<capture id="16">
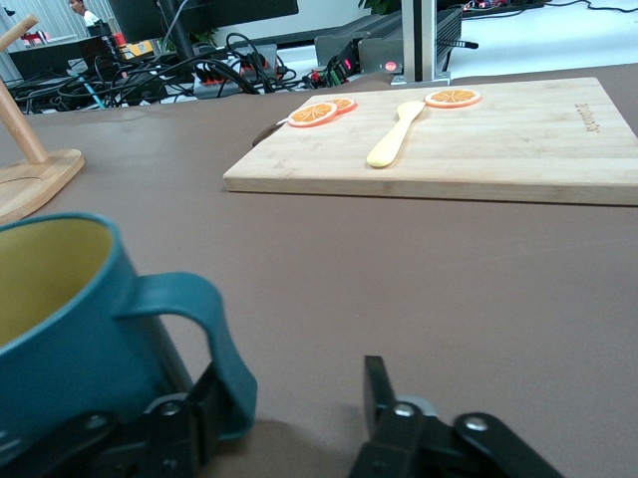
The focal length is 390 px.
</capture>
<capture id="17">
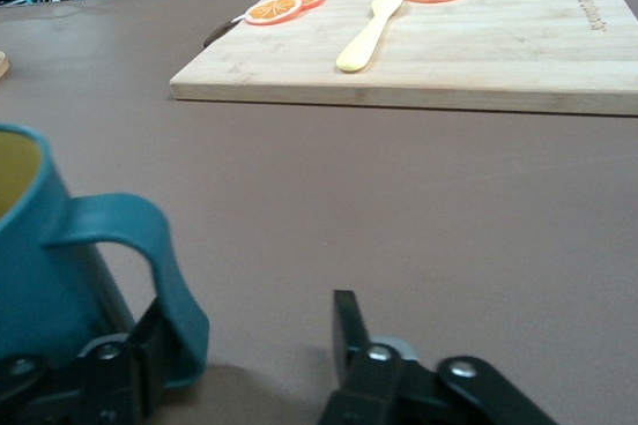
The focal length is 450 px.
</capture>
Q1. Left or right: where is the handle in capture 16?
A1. Left.

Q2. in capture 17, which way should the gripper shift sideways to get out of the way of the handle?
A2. Right.

